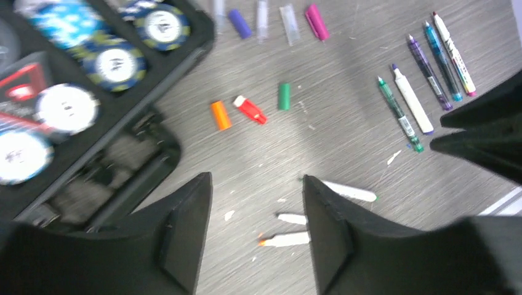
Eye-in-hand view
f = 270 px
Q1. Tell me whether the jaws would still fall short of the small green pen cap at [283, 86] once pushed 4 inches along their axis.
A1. Yes

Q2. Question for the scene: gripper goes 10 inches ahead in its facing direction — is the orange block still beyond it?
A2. No

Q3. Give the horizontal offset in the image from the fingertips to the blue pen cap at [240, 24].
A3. 0.8 inches to the left

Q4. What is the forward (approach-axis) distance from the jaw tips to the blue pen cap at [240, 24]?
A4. 8.0 inches

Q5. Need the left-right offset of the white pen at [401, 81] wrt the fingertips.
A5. 7.3 inches to the right

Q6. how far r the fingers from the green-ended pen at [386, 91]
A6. 10.6 inches

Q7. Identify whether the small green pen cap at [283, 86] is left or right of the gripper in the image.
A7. Right

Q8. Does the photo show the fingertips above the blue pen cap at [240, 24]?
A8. No

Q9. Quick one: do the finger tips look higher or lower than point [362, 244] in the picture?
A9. Higher

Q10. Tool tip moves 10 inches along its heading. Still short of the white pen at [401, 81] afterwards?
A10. No

